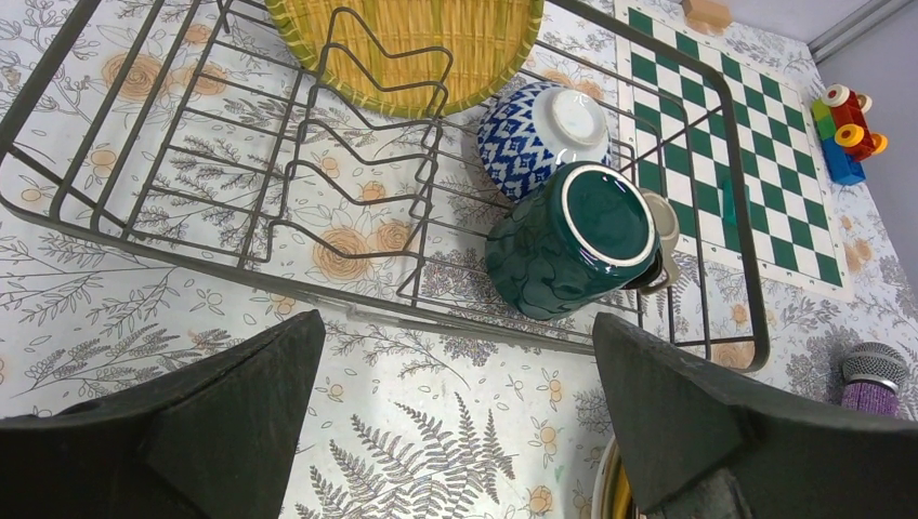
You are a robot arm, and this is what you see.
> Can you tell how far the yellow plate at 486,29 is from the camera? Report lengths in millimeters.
Roughly 316 mm.
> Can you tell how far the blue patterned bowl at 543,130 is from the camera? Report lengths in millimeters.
Roughly 342 mm.
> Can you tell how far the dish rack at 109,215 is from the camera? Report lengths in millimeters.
Roughly 246 mm.
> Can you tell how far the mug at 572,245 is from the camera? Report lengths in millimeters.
Roughly 268 mm.
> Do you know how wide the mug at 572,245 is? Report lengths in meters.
Roughly 0.080 m.
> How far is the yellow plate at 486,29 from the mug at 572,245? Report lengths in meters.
Roughly 0.164 m.
